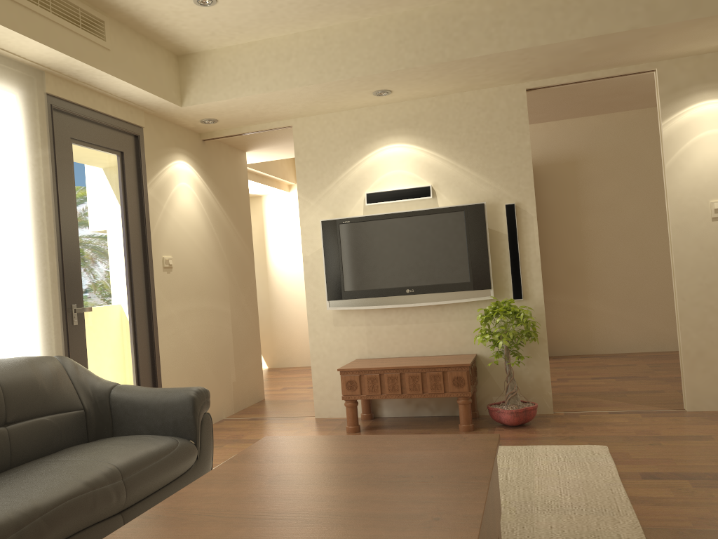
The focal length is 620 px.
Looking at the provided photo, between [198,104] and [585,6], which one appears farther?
[198,104]

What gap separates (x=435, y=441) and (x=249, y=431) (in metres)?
2.90

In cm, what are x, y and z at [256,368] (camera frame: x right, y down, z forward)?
(-105, 101, 638)

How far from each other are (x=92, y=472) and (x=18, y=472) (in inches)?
12.9

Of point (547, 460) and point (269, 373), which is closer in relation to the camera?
point (547, 460)

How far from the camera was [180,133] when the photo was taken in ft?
17.5

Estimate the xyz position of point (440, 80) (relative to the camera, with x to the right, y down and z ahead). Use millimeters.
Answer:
(612, -1417, 4661)

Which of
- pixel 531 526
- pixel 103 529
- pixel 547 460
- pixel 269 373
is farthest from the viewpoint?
pixel 269 373

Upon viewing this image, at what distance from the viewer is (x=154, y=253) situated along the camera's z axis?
4830 millimetres

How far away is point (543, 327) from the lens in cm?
485

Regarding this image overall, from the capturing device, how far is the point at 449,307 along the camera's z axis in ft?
16.6

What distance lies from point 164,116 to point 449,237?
2501 mm

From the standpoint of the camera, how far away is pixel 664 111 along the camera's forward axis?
15.1 feet

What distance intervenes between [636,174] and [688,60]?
3.27m

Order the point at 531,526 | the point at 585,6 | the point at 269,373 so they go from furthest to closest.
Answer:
the point at 269,373 > the point at 585,6 > the point at 531,526

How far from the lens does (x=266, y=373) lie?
27.9ft

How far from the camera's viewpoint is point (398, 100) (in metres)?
5.11

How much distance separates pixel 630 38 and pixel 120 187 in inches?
145

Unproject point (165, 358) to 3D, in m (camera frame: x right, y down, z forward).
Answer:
(-1.51, 0.70, 4.86)

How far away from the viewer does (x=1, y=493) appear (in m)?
2.32

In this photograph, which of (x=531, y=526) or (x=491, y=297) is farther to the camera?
(x=491, y=297)

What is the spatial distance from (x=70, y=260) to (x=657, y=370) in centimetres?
552

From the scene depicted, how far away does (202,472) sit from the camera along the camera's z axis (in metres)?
3.29
